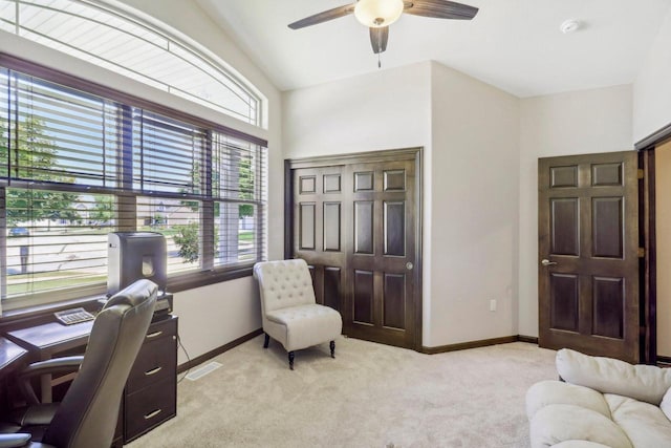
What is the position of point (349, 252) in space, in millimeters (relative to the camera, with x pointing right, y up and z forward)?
(166, -331, 3824)

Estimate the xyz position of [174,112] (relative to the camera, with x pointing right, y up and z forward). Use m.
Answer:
(-1.40, 0.97, 2.85)

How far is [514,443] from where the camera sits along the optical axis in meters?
2.02

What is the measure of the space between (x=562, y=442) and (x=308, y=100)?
12.6 ft

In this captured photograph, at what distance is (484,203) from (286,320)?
95.7 inches

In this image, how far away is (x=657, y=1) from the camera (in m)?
2.46

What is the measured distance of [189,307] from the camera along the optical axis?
2.98 meters

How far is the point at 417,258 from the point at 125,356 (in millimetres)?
2770

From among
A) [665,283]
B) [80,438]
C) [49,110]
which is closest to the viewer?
[80,438]

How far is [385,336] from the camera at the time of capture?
3611 mm

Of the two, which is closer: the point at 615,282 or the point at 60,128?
the point at 60,128

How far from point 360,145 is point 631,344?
134 inches

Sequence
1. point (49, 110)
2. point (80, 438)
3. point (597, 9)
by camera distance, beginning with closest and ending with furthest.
point (80, 438) → point (49, 110) → point (597, 9)

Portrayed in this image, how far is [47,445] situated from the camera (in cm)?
108

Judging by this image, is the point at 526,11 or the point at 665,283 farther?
the point at 665,283

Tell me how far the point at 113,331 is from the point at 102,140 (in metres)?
1.85

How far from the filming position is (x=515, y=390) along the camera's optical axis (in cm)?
264

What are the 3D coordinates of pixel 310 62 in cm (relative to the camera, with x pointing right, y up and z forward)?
(-27, 176, 357)

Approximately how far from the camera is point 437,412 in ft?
7.66

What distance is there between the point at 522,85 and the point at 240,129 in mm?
3104

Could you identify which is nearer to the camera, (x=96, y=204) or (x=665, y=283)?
(x=96, y=204)

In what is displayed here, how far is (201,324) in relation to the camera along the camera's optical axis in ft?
10.2

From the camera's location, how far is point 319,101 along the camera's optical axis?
3973 millimetres
